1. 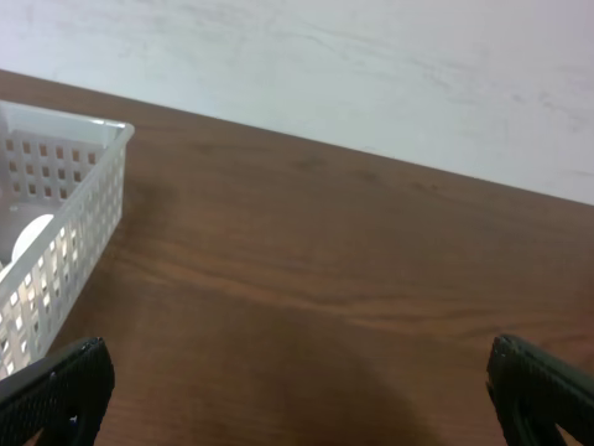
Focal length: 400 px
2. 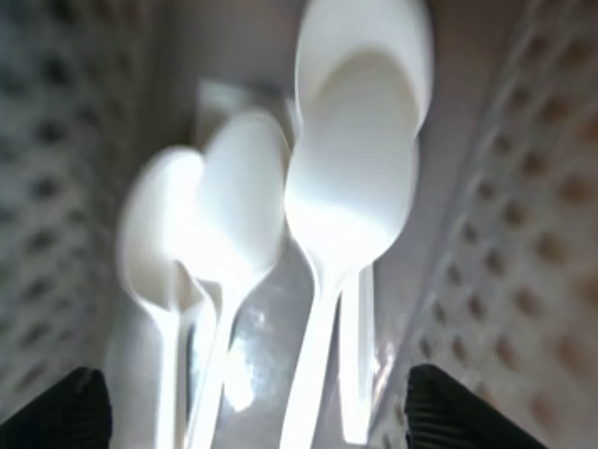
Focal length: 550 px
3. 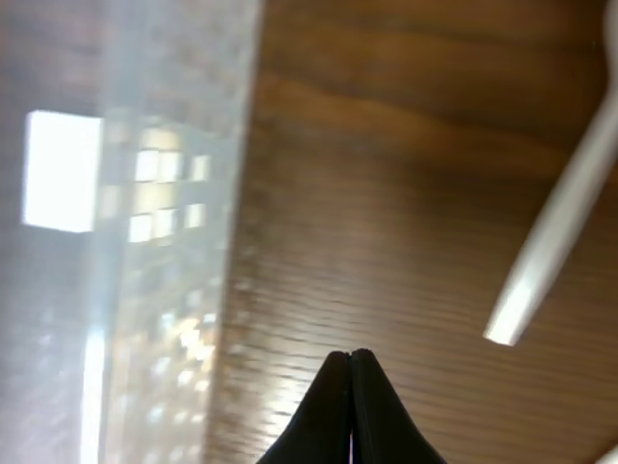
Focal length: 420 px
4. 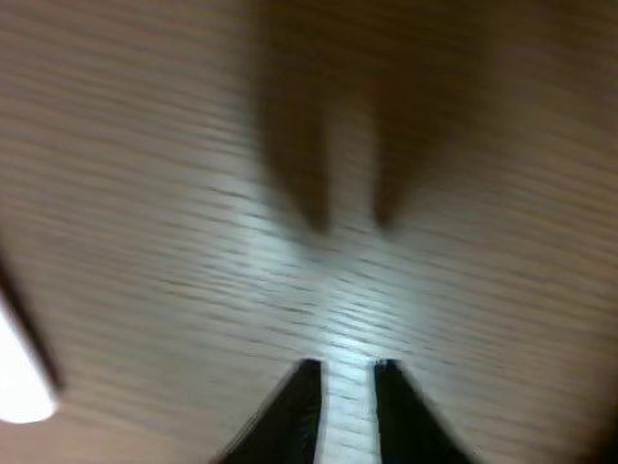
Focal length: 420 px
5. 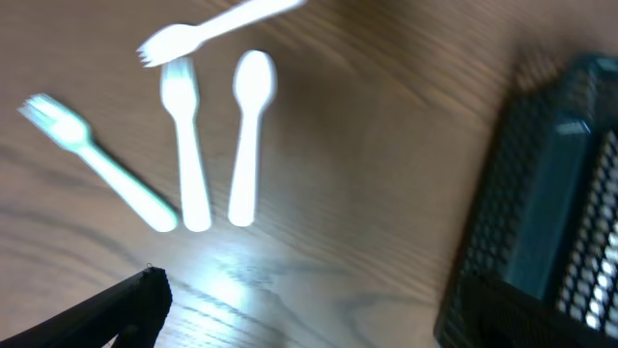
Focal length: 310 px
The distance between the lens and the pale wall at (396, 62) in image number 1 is 54.3 centimetres.
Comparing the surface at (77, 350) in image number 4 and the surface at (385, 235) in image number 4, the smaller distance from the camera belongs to the surface at (385, 235) in image number 4.
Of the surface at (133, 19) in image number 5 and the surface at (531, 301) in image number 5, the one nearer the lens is the surface at (531, 301) in image number 5.
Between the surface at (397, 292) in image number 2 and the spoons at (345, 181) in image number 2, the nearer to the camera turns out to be the spoons at (345, 181) in image number 2.
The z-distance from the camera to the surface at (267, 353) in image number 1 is 29.1 centimetres.
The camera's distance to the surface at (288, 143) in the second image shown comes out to 17.3 centimetres.
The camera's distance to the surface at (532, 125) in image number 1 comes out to 58.2 centimetres.
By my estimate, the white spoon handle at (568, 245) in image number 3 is 15.0 centimetres from the camera.
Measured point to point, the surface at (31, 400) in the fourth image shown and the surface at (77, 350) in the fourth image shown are 3.2 centimetres apart.
